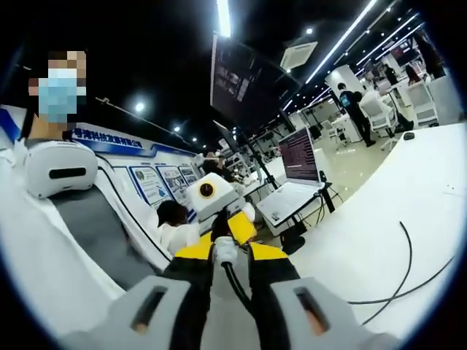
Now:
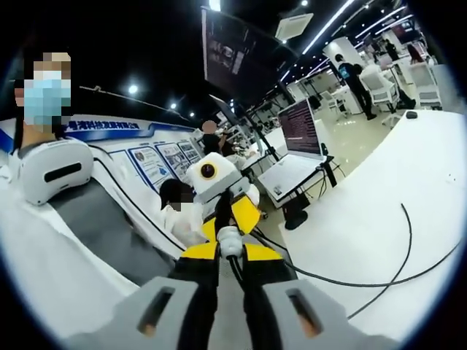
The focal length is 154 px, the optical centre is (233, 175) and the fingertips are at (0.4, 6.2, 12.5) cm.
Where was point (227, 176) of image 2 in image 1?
[225, 195]
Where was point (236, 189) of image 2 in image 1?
[233, 207]
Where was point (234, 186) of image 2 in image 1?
[231, 205]
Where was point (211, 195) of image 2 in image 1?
[209, 213]
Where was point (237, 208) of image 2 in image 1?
[231, 222]
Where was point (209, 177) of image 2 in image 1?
[208, 196]
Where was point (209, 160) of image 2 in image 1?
[208, 179]
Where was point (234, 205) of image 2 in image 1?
[230, 219]
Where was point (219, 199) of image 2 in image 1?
[216, 217]
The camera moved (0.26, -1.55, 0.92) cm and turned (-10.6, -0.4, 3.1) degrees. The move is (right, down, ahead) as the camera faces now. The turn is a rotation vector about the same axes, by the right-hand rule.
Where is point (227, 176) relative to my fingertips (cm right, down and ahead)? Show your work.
Same point in image 1: (225, 195)
Lens distortion: small
With the camera's turn undone = (225, 195) rotated by (10.6, 0.4, -3.1) degrees = (226, 167)
Shift in y = 167 − 176 = -9 px, too small to triangulate
Estimated depth ≈ 24.1 cm
Right of the camera ≈ -0.9 cm
Down from the camera ≈ 0.0 cm
Offset = (right, down, depth) − fingertips = (-0.9, 0.0, 24.1) − (0.4, 6.2, 12.5) = (-1.3, -6.2, 11.6) cm
Between the fingers? no
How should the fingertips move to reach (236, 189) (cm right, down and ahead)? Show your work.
Same point in image 1: (233, 207)
Lens distortion: small
With the camera's turn undone = (233, 207) rotated by (10.6, 0.4, -3.1) degrees = (235, 178)
Shift in y = 178 − 189 = -11 px
Pixels from centre = 178 − 175 = 3 px
Depth = (focal length × move down − pixels from centre × move ahead) ÷ shift = (154 × (-1.55) − 3 × 0.92) ÷ (-11) = (-238.7 − 2.76) ÷ (-11) = -241.46 ÷ (-11) = 22.0 cm
Right of the camera = (x − centre x) × depth ÷ focal length = (236 − 233) × 22.0 ÷ 154 = 0.4 cm
Down from the camera = (y − centre y) × depth ÷ focal length = (189 − 175) × 22.0 ÷ 154 = 2.0 cm
Offset = (right, down, depth) − fingertips = (0.4, 2.0, 22.0) − (0.4, 6.2, 12.5) = (0.0, -4.2, 9.5) cm
Between the fingers? no
